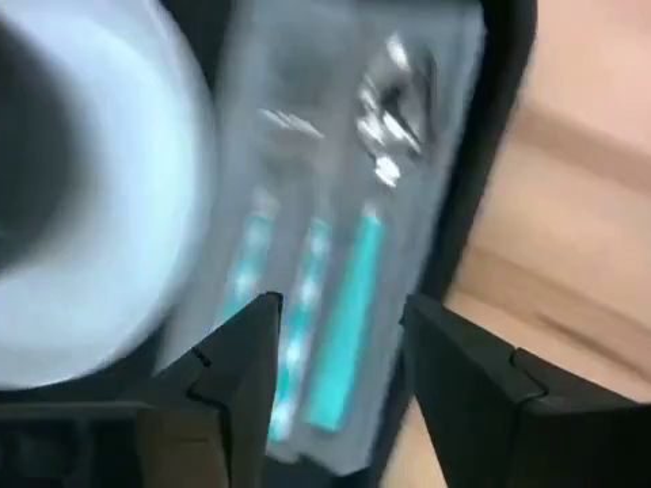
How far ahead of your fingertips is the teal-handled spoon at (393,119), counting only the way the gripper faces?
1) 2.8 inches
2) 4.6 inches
2
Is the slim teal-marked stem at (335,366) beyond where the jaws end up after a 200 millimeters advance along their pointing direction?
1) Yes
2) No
2
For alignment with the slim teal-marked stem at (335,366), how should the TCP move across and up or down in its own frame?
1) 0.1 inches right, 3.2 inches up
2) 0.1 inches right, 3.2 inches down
2
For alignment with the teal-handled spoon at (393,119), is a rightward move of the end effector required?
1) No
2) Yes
2
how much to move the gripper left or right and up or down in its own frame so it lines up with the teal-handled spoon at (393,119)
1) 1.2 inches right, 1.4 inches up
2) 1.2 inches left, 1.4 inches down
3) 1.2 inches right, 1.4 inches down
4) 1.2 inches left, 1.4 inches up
1
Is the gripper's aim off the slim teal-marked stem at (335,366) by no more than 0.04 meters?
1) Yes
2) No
2
